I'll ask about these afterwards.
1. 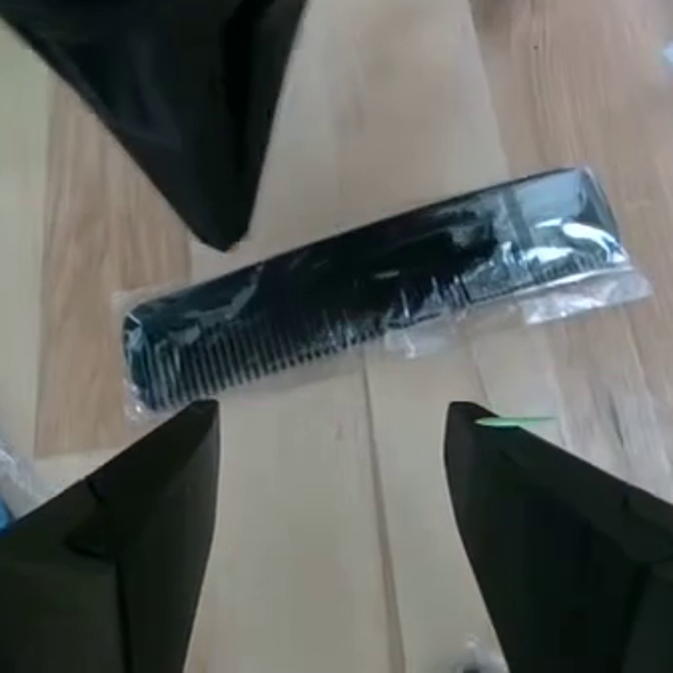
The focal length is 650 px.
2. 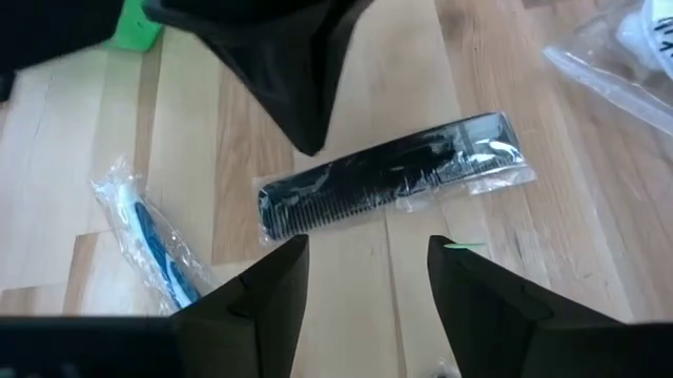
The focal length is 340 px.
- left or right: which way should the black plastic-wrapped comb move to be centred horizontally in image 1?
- Left.
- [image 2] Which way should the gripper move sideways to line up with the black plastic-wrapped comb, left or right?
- Right.
